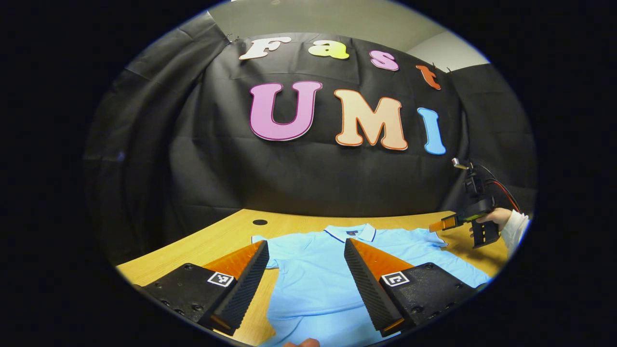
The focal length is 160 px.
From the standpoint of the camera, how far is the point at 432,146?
536 millimetres

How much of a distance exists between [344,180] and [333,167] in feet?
0.236

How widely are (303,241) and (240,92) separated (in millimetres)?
724

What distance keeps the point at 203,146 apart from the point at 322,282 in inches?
28.03

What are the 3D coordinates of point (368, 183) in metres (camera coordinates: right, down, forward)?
(0.242, 0.030, 0.583)

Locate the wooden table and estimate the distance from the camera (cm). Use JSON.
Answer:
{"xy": [217, 241], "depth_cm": 30.9}

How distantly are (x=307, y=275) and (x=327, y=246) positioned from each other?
0.447 feet

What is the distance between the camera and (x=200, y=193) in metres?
0.572

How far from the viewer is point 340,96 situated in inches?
21.84

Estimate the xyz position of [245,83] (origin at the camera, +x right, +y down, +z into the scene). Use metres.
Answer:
(-0.296, -0.503, 0.555)

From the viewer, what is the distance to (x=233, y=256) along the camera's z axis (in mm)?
98

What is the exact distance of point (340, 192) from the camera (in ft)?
1.939

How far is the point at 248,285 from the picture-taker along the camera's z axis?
7.0 centimetres

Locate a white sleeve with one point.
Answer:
[516,231]

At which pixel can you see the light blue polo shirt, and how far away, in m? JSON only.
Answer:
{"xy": [318, 279], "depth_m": 0.208}

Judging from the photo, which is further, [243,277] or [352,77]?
[352,77]

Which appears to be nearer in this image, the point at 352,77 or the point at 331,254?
the point at 331,254

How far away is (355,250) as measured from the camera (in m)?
0.114

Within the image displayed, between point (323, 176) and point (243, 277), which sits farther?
point (323, 176)

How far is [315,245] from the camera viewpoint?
36.0 centimetres
